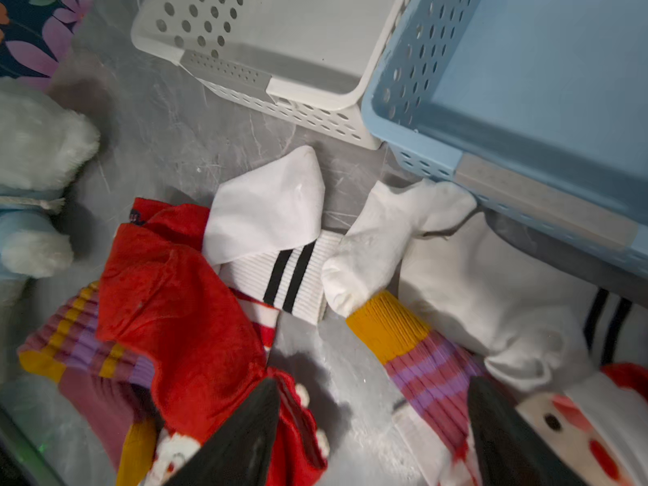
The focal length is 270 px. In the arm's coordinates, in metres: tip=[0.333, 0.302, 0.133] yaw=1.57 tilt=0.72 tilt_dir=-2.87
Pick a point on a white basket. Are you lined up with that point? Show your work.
White basket: at (286, 58)
Where the gripper would land if lowered vertically: (398, 349)
Error right in the picture ~ -0.108 m
Error up in the picture ~ 0.252 m
Picture right, in the arm's axes = (cos(yaw), sin(yaw)) = (cos(1.57), sin(1.57)) = (0.001, 1.000)
Picture up, in the arm's axes = (-sin(yaw), cos(yaw)) = (-1.000, 0.001)
Move = error right * picture right + error up * picture up = -0.108 * (0.001, 1.000) + 0.252 * (-1.000, 0.001) = (-0.252, -0.108) m
Target = tip + move = (0.333, 0.302) + (-0.252, -0.108) = (0.081, 0.194) m
Distance to move = sqrt((-0.252)**2 + (-0.108)**2) = 0.274 m
Lined up (within 0.02 m)? 0.274 >= 0.02, so no
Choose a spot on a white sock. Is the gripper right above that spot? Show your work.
White sock: at (429, 206)
Where the gripper would land if lowered vertically: (398, 349)
Error right in the picture ~ 0.025 m
Error up in the picture ~ 0.092 m
Picture right, in the arm's axes = (cos(yaw), sin(yaw)) = (cos(1.57), sin(1.57)) = (0.001, 1.000)
Picture up, in the arm's axes = (-sin(yaw), cos(yaw)) = (-1.000, 0.001)
Move = error right * picture right + error up * picture up = 0.025 * (0.001, 1.000) + 0.092 * (-1.000, 0.001) = (-0.092, 0.025) m
Target = tip + move = (0.333, 0.302) + (-0.092, 0.025) = (0.241, 0.327) m
Distance to move = sqrt((-0.092)**2 + 0.025**2) = 0.095 m
Lined up (within 0.02 m)? 0.095 >= 0.02, so no
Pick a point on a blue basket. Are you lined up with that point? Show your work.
Blue basket: at (567, 105)
Where the gripper would land if lowered vertically: (398, 349)
Error right in the picture ~ 0.130 m
Error up in the picture ~ 0.166 m
Picture right, in the arm's axes = (cos(yaw), sin(yaw)) = (cos(1.57), sin(1.57)) = (0.001, 1.000)
Picture up, in the arm's axes = (-sin(yaw), cos(yaw)) = (-1.000, 0.001)
Move = error right * picture right + error up * picture up = 0.130 * (0.001, 1.000) + 0.166 * (-1.000, 0.001) = (-0.166, 0.130) m
Target = tip + move = (0.333, 0.302) + (-0.166, 0.130) = (0.167, 0.432) m
Distance to move = sqrt((-0.166)**2 + 0.130**2) = 0.211 m
Lined up (within 0.02 m)? 0.211 >= 0.02, so no
